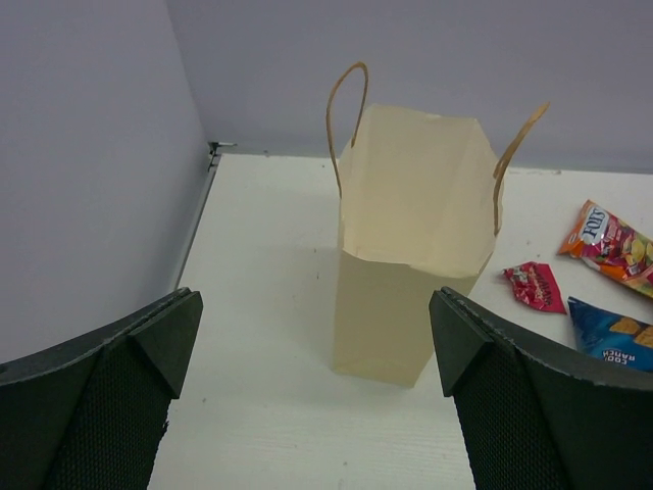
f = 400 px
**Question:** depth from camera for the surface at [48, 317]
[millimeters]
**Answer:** about 405 mm

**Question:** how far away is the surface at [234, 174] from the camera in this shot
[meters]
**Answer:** about 0.750 m

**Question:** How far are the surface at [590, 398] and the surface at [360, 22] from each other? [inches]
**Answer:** about 26.0 in

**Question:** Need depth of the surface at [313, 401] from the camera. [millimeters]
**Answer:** about 509 mm

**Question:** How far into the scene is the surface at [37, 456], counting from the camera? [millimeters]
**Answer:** about 68 mm

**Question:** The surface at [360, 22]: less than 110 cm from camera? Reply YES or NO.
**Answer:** YES

